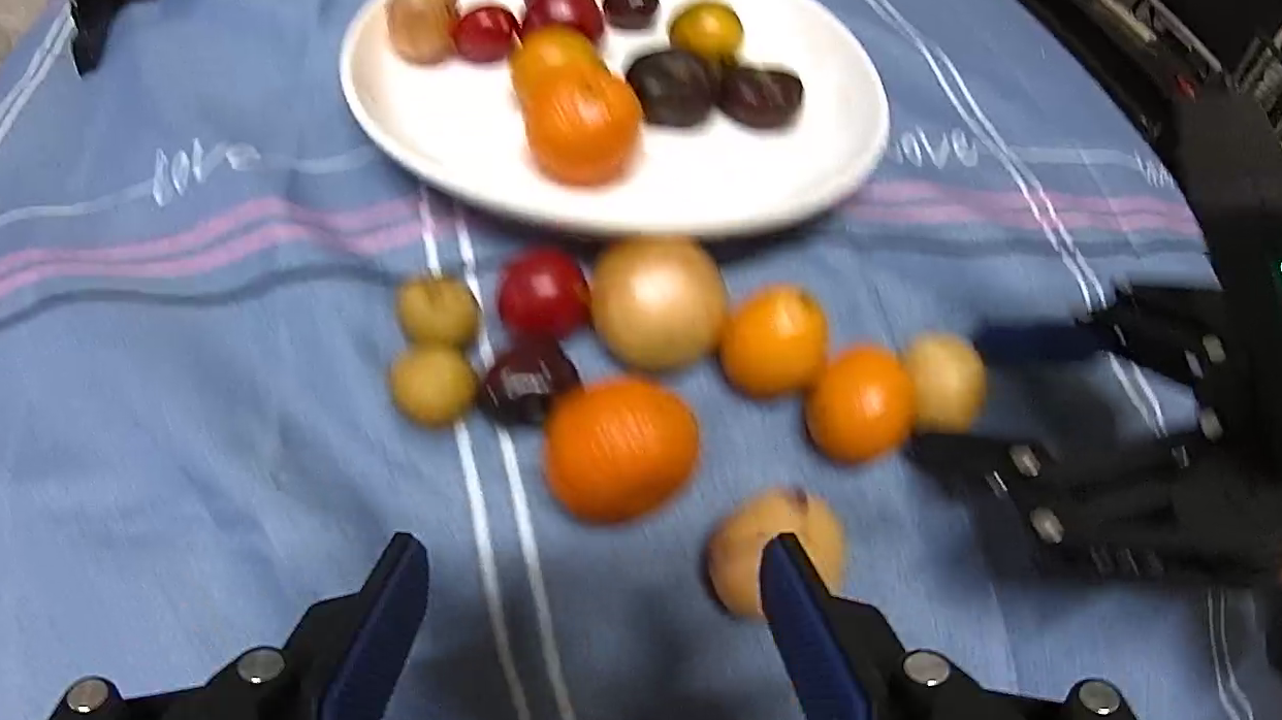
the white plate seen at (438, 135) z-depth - 25.4 cm
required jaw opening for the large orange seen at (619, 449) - 4.4 cm
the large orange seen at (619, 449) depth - 16.7 cm
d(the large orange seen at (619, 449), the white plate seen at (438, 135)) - 16.8 cm
